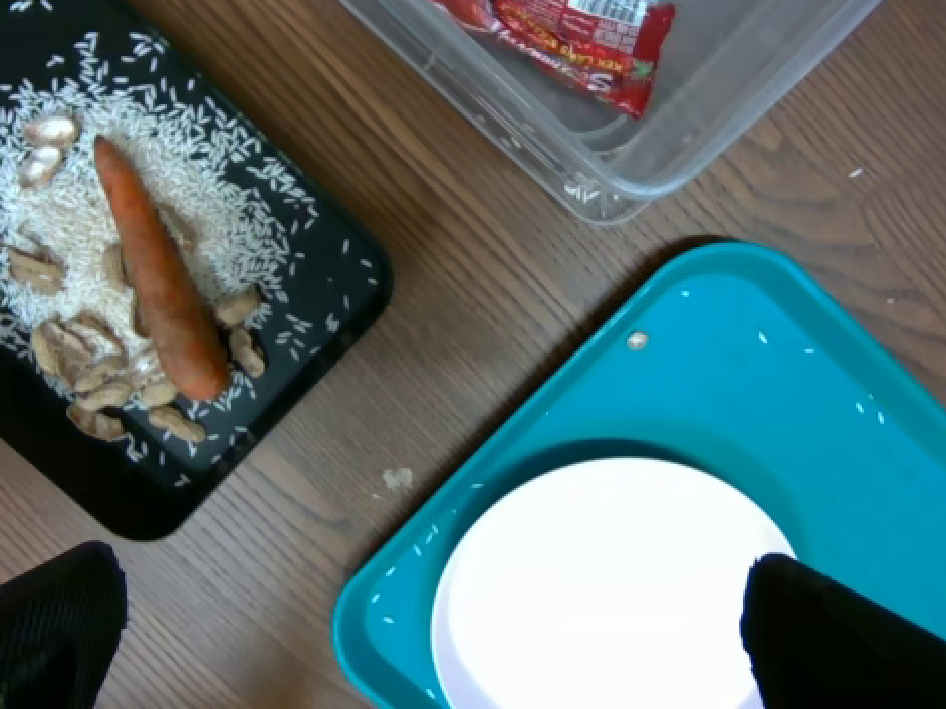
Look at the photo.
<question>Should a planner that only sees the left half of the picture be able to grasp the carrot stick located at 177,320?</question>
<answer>yes</answer>
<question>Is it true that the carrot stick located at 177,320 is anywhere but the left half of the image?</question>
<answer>no</answer>
